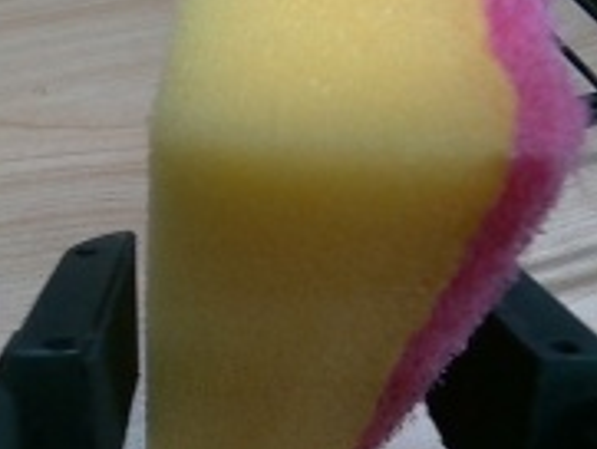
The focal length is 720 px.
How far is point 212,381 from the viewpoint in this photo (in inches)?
2.99

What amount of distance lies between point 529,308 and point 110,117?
0.477 feet

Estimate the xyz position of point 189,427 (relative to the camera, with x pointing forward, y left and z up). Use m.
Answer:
(0.085, 0.013, -0.025)

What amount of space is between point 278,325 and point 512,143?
2.7 centimetres

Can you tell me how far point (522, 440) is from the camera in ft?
0.253

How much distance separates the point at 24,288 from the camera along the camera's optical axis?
16.0 cm

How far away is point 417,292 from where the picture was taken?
62 mm

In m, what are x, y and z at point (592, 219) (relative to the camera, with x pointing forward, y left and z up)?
(0.205, -0.078, 0.001)

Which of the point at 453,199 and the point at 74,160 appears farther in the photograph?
the point at 74,160

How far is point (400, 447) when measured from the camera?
0.153 m

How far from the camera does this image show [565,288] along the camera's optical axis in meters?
0.188

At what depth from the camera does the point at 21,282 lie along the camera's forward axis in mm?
161

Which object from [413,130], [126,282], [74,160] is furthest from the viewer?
[74,160]

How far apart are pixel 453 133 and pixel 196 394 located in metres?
0.043

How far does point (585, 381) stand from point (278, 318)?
0.107ft

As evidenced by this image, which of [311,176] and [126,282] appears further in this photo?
[126,282]

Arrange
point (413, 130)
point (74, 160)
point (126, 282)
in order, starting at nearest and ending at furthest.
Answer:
point (413, 130), point (126, 282), point (74, 160)

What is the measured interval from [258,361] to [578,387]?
32 mm

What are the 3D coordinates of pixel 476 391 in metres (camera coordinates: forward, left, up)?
(0.087, -0.021, -0.020)

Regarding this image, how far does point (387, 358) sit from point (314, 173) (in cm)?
2.6

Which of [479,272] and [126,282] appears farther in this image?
[126,282]

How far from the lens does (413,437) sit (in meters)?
0.154

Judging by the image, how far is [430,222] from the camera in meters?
0.055
